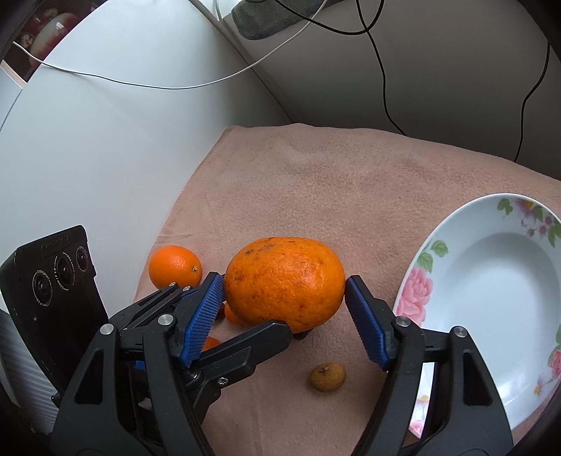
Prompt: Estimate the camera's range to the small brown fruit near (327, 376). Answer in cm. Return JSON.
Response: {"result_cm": 12.2}

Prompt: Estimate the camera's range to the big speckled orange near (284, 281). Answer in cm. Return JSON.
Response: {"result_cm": 10.6}

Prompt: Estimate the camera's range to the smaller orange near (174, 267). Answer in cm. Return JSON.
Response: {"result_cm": 22.6}

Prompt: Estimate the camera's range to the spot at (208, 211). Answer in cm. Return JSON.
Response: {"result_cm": 30.5}

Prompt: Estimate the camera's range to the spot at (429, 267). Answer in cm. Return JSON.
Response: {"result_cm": 11.4}

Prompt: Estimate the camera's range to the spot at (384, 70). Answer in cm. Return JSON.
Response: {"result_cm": 23.3}

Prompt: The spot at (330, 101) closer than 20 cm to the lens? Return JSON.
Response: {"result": false}

